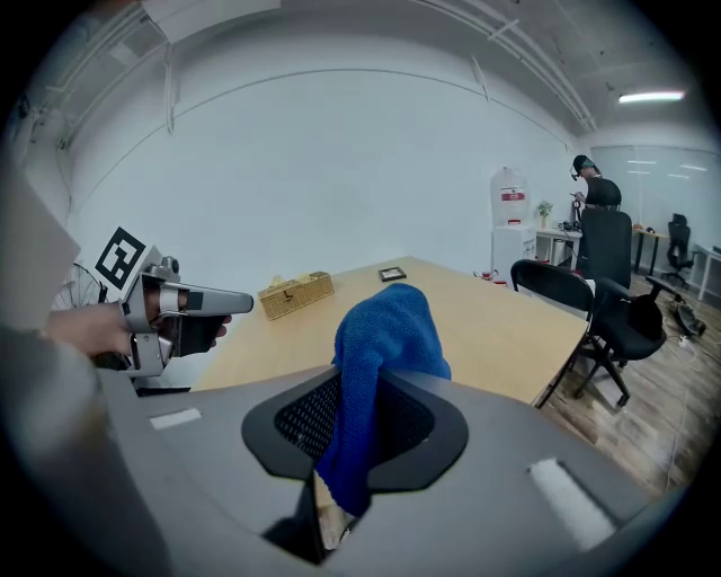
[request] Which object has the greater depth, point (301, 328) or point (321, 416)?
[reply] point (301, 328)
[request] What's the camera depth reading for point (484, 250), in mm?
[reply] 1272 mm
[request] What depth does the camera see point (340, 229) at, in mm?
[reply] 994 mm
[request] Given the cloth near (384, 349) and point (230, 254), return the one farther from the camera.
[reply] point (230, 254)
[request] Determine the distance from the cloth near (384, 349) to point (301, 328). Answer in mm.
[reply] 482 mm
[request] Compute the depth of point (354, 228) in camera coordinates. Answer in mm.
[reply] 1010 mm
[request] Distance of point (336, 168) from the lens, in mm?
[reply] 882 mm
